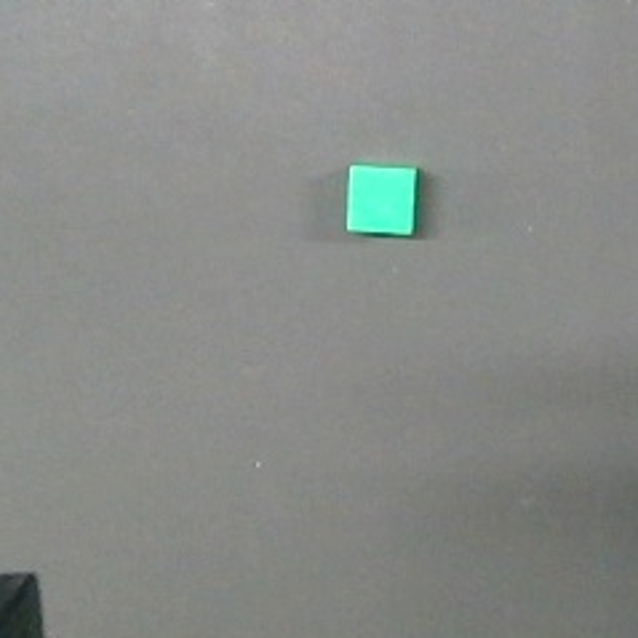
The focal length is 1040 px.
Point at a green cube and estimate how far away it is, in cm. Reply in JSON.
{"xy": [380, 190], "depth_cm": 55.4}
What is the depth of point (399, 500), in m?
0.612
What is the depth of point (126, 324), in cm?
60.4
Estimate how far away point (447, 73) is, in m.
0.577
